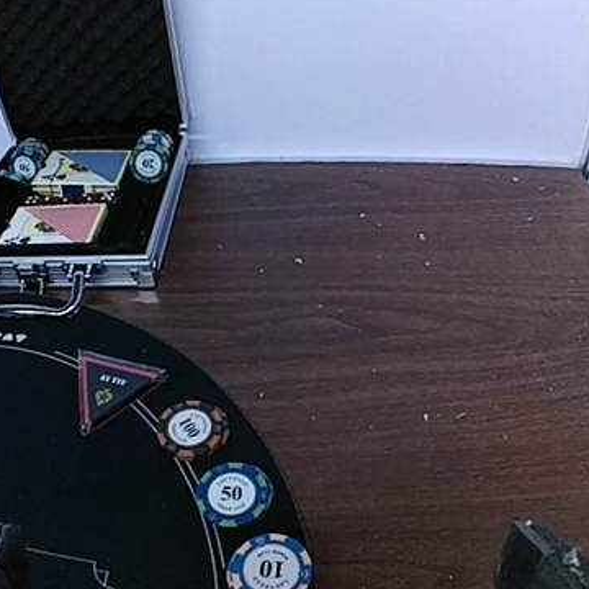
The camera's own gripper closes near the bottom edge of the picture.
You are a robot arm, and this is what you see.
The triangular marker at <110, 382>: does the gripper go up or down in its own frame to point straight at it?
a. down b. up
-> a.
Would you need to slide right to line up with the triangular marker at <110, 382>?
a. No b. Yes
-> a.
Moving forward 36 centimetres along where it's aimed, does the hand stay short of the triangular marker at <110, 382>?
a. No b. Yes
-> a.
